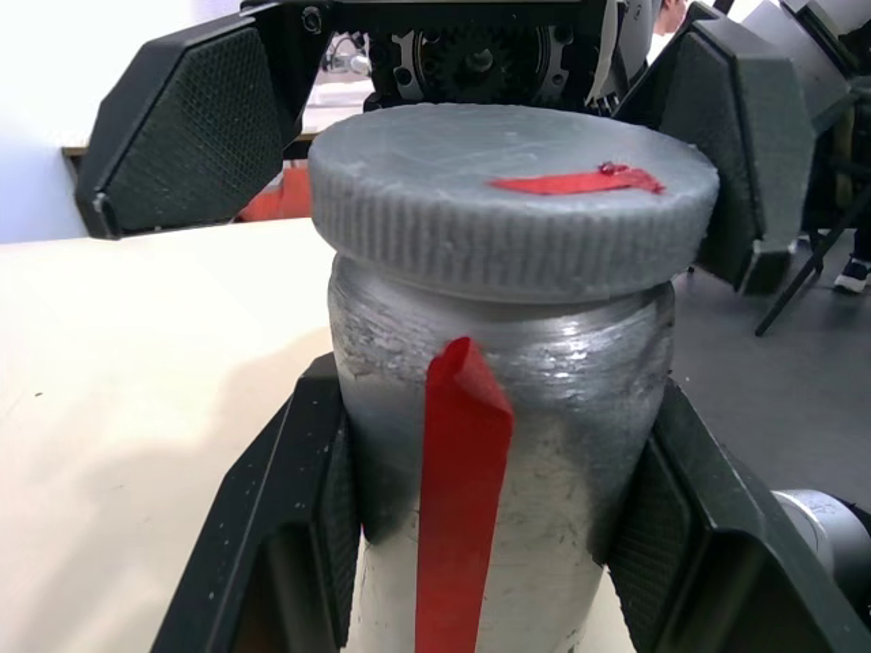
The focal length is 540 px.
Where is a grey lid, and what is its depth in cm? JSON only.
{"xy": [591, 255], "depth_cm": 5.3}
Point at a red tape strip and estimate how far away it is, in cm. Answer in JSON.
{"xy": [470, 418], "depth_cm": 5.8}
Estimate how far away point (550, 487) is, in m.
0.06
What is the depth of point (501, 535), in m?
0.07
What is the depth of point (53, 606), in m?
0.23
